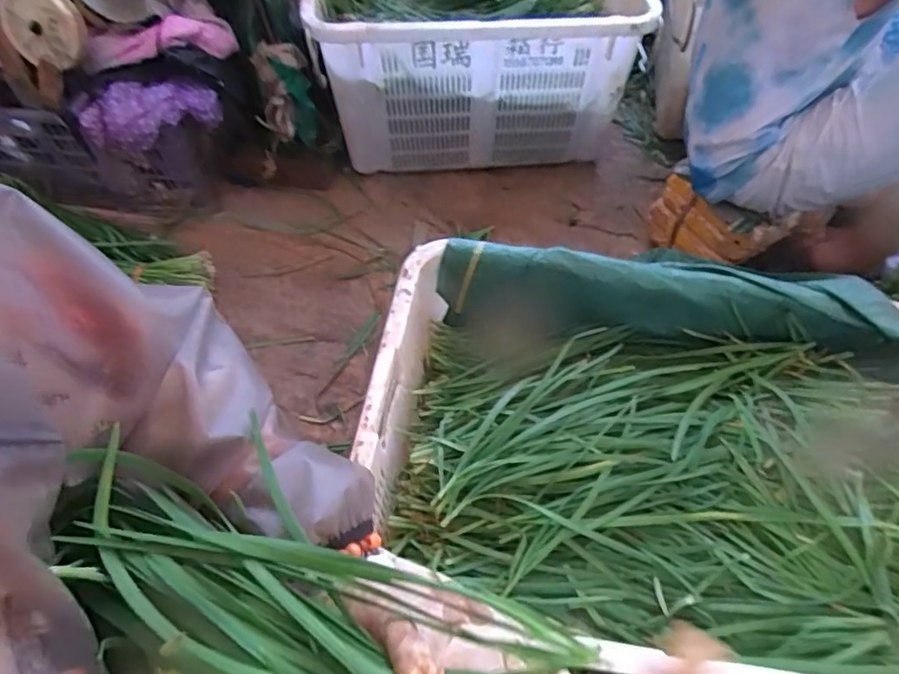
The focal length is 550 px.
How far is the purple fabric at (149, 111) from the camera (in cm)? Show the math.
Opposite edges: (77, 121), (222, 111)
True size ≈ 26.5 cm
Apparent size = √((222 - 77)² + (121 - 111)²) = 145 px
Depth = focal length × true size / apparent size = 550 × 26.5 / 145 = 100.5 cm
